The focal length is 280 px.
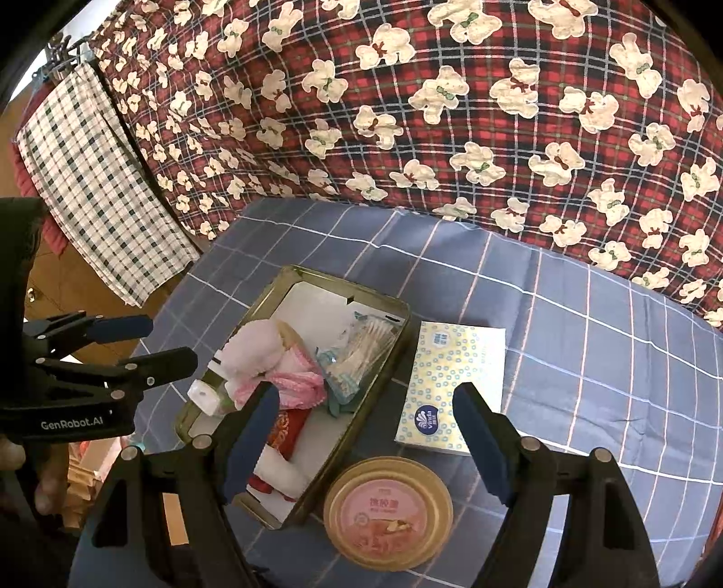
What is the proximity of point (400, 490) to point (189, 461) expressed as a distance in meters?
0.192

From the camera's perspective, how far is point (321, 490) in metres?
0.236

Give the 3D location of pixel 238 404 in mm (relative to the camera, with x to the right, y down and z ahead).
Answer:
(-124, 92, 243)

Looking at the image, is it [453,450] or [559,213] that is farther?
[559,213]

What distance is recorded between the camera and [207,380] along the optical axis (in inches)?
12.22

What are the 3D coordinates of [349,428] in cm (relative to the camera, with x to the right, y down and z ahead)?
(-1.4, 11.1, 24.6)

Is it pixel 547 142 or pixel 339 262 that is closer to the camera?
pixel 547 142

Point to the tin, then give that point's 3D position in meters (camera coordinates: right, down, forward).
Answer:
[384,362], at (0.020, 0.051, 0.272)

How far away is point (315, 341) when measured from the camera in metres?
0.347

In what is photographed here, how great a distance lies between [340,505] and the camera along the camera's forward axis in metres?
0.198

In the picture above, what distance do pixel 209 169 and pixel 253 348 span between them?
2.127 feet

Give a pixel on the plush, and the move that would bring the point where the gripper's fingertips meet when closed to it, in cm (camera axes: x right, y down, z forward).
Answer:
(257, 348), offset (-10.4, 0.0, 12.0)

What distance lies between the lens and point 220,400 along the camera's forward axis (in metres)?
0.255

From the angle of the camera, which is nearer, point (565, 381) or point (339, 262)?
point (565, 381)

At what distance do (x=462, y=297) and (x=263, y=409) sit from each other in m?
0.311

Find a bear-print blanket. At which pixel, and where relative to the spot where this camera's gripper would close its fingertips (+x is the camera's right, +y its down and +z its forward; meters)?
(407,113), offset (0.053, -0.286, 0.154)

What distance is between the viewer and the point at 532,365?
0.279 meters

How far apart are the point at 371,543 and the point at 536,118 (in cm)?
45.5

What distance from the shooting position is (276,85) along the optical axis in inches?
11.82

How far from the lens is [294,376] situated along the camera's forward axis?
249 millimetres

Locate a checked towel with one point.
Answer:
[94,181]
